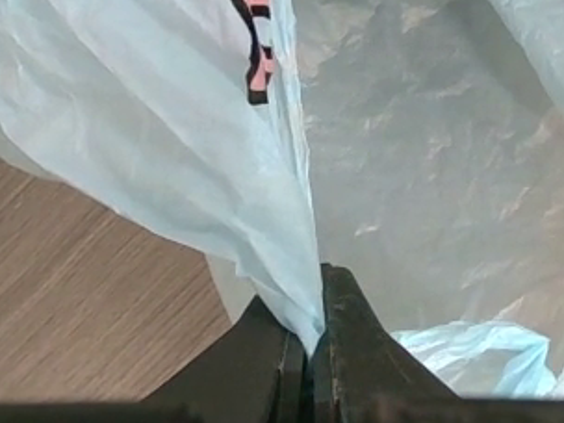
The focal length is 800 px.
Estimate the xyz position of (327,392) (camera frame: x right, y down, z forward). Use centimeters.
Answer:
(0.5, 2.0, 8.7)

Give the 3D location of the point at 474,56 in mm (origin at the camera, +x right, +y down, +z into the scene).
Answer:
(80, -64, 326)

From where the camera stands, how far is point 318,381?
92 mm

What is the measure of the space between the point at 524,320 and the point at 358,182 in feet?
0.288

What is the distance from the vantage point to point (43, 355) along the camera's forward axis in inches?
13.43

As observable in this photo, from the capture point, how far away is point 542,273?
1.065 ft

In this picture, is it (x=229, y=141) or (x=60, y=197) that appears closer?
(x=229, y=141)

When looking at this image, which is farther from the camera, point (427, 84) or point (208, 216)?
point (427, 84)

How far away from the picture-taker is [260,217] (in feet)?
0.387

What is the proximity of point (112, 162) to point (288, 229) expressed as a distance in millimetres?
33

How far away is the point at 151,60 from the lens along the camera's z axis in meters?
0.122

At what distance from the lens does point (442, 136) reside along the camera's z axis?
0.331 m

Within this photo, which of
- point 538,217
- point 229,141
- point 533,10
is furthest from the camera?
point 538,217

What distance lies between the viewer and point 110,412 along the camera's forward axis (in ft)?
0.114

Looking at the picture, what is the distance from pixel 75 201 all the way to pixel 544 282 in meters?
0.198

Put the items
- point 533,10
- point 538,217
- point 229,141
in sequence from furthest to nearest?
point 538,217 → point 533,10 → point 229,141

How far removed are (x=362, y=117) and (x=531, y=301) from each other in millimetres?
103

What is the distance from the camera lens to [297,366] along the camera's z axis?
0.095 m

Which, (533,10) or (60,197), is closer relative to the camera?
(533,10)

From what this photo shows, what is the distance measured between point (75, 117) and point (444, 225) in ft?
0.737

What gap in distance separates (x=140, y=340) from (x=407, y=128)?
14.2cm

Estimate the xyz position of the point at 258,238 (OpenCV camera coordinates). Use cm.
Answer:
(-0.3, 0.4, 11.8)

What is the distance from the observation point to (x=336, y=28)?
1.087ft
